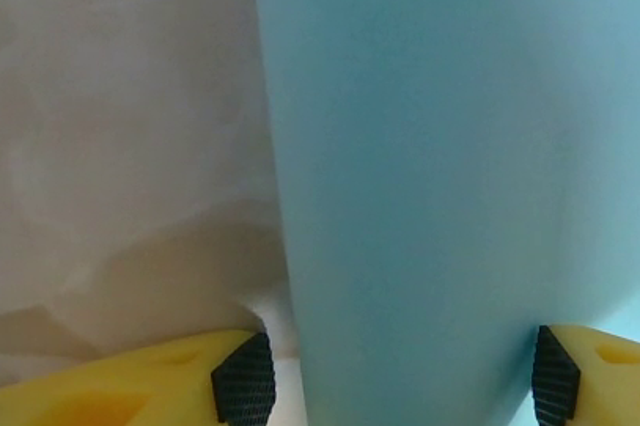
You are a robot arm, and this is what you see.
<question>Measured only along the gripper's pointing direction, how far away from the fingertips is the paper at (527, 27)?
(A) 1.4 cm (B) 4.1 cm (C) 2.4 cm</question>
<answer>(A)</answer>
<question>how far to strafe and how far to raise or lower to aim at the paper
(A) right: 1.8 cm and down: 4.7 cm (B) right: 1.8 cm and up: 4.7 cm</question>
<answer>(B)</answer>
